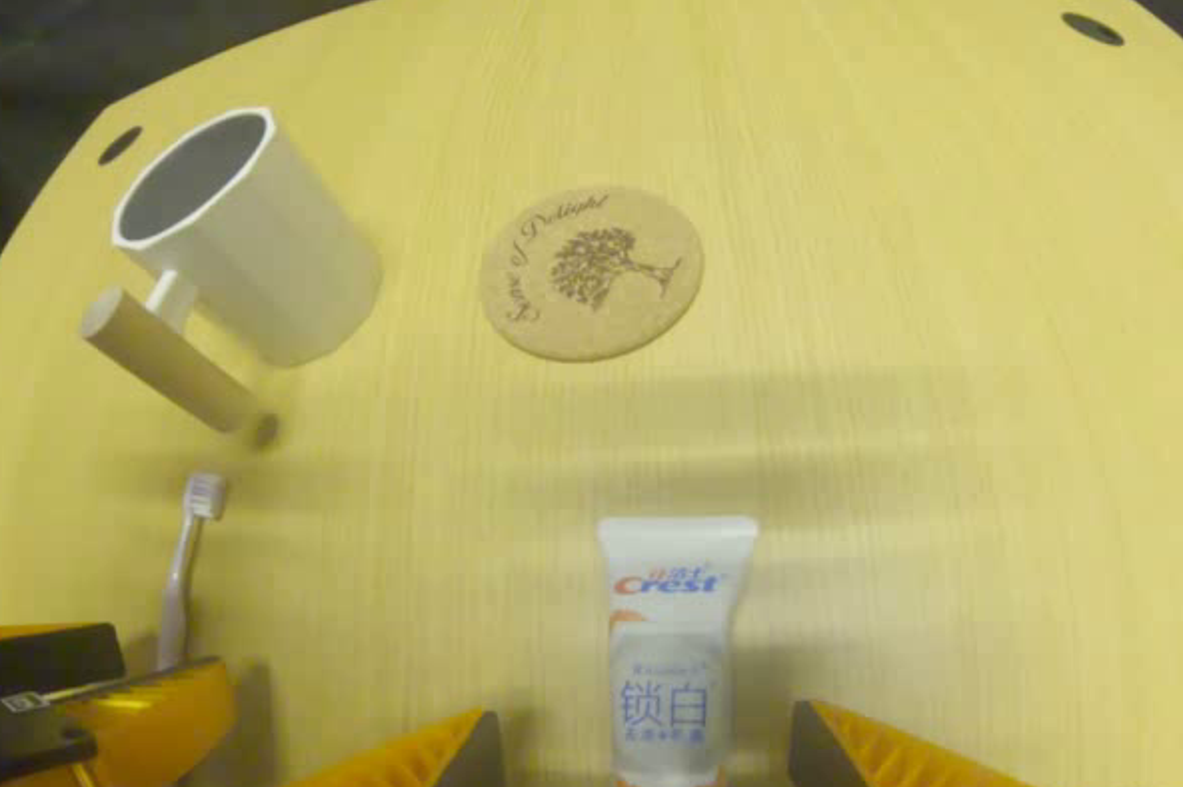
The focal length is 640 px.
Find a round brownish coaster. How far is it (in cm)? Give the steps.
Pixel: (592, 266)
Endpoints: (482, 291), (703, 255)
Apparent size = sqrt((703 - 482)^2 + (291 - 255)^2) = 224 px
Actual size ≈ 9.2 cm
Distance = focal length * actual size / apparent size = 640 * 9.2 / 224 = 26.3 cm
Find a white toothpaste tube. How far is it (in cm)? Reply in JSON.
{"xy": [672, 556], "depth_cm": 18.9}
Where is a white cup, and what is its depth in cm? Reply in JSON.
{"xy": [228, 220], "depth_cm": 17.3}
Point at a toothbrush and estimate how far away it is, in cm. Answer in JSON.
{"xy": [202, 500], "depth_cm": 22.5}
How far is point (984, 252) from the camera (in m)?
0.238
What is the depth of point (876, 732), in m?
0.128
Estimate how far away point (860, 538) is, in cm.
19.7
